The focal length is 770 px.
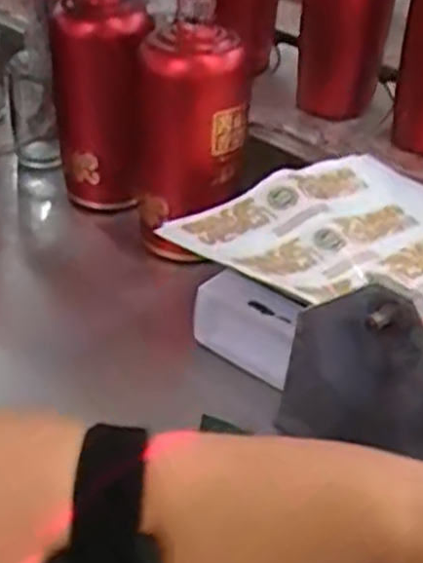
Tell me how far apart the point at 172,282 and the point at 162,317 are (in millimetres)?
27

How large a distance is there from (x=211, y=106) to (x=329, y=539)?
1.197 ft

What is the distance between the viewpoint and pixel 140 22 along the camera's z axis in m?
0.610

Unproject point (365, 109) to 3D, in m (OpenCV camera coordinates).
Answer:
(0.153, -0.170, 0.798)

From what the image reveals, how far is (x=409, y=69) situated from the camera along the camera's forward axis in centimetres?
70.8

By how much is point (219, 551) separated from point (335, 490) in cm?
4.1

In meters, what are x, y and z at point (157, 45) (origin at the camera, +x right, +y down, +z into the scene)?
(-0.038, -0.161, 0.544)

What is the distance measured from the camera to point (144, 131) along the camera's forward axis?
0.602 m

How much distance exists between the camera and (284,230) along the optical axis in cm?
53.8

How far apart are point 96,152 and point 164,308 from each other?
6.12 inches

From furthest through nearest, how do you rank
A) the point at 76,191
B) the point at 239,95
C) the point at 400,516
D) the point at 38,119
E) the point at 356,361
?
the point at 38,119, the point at 76,191, the point at 239,95, the point at 356,361, the point at 400,516

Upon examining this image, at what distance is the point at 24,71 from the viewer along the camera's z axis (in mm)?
690

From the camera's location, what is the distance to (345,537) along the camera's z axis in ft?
0.781

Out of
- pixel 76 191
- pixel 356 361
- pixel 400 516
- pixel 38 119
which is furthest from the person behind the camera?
pixel 38 119

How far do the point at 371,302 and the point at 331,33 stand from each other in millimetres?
437

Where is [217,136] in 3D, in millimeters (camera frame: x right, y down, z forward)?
(4, -100, 552)

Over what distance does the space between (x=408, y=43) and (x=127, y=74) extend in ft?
0.856

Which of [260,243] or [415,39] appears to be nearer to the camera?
[260,243]

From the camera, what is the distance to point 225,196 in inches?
22.16

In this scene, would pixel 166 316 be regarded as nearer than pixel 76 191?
Yes

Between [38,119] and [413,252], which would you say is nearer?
[413,252]

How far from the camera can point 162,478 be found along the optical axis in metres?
0.236

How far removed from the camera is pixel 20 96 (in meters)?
0.713
